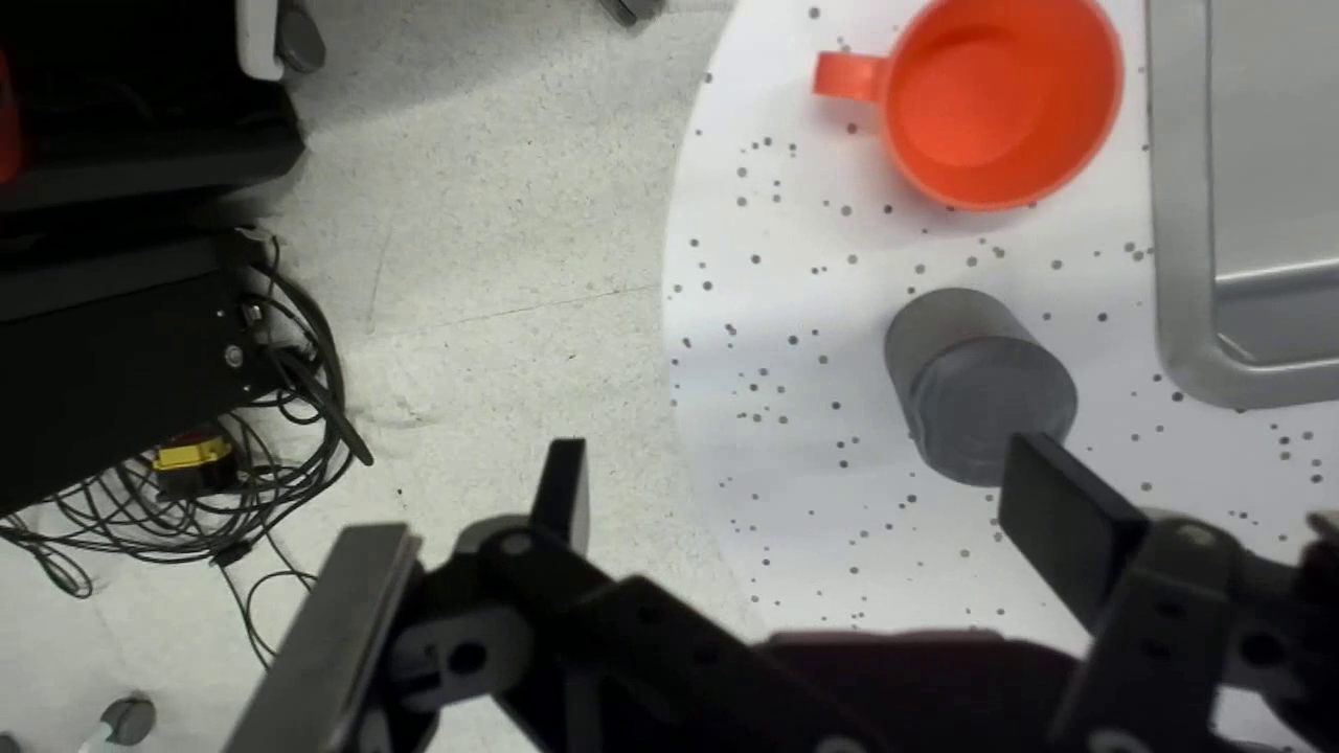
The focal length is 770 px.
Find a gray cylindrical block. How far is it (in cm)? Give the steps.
Location: (978, 393)
Opposite edges: (907, 425), (1034, 340)
Apparent span = √((1034 − 907)² + (425 − 340)²) = 153 px
Real span ≈ 4.0 cm
Distance from the camera = focal length × real span / apparent span = 770 × 4.0 / 153 = 20.1 cm
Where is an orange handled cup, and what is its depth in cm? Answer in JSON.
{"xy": [973, 110], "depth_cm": 23.2}
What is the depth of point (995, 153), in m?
0.23
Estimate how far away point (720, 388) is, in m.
0.28
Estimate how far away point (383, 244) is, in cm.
90.2
